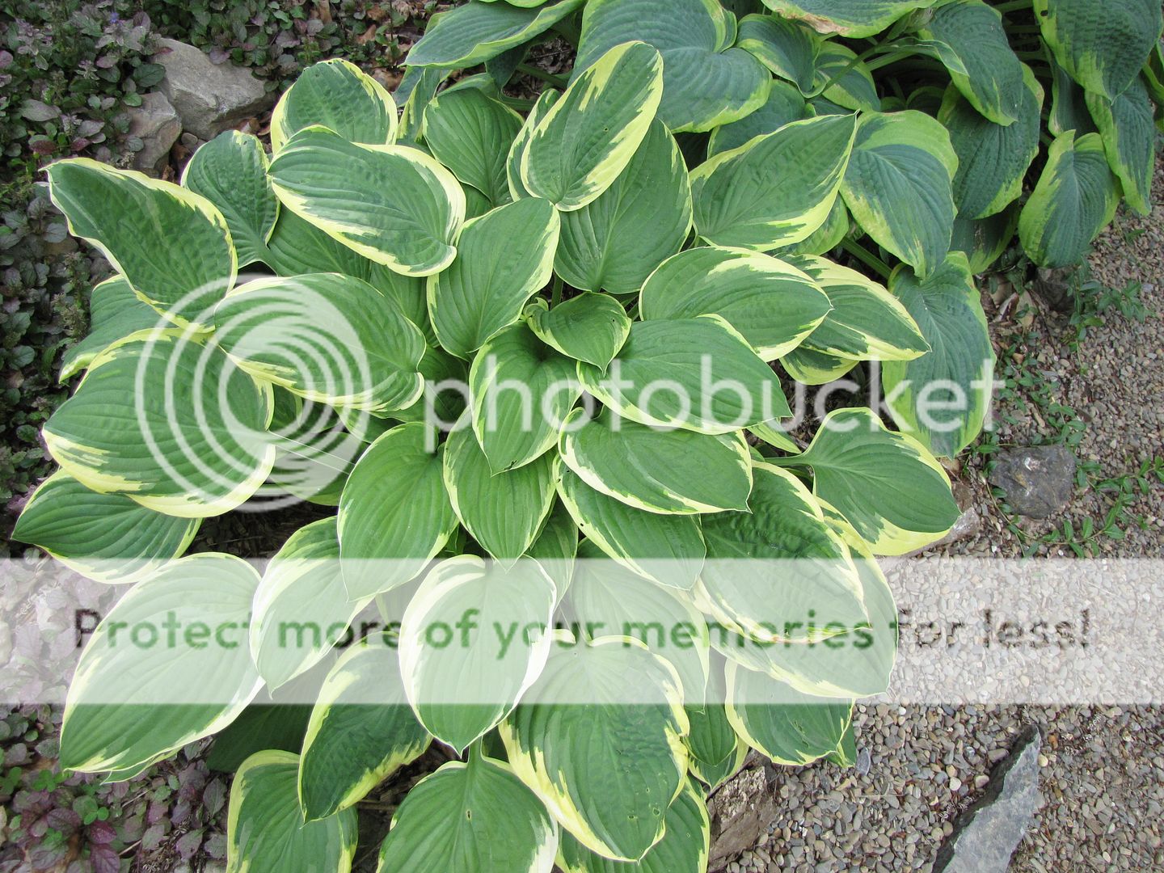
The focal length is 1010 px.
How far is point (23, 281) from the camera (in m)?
1.062
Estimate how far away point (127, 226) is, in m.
0.884
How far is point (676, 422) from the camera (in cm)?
85.9
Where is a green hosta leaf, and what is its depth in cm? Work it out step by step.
Location: (166, 426)
Edges: (58, 407), (272, 444)
Span in the image = sqrt((272 - 58)^2 + (444 - 407)^2) = 217 px
True span ≈ 18.4 cm
Depth = focal length * true span / span in the image = 1010 * 18.4 / 217 = 85.6 cm
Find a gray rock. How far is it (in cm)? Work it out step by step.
Location: (208, 90)
Edges: (153, 58), (255, 114)
Span in the image = sqrt((255 - 153)^2 + (114 - 58)^2) = 116 px
True span ≈ 13.7 cm
Depth = focal length * true span / span in the image = 1010 * 13.7 / 116 = 119.3 cm
